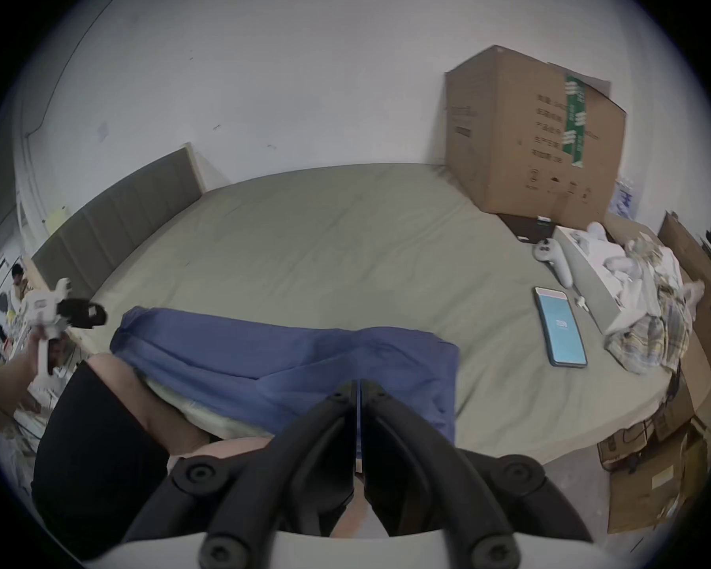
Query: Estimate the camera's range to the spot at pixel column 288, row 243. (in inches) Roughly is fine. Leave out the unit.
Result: 20
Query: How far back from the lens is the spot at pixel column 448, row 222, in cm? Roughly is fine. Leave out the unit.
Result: 53
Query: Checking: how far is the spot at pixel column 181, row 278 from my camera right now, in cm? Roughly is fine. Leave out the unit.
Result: 47
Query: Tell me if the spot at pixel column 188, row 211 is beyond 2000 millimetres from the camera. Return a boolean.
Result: False
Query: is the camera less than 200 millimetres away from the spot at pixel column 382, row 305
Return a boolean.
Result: False
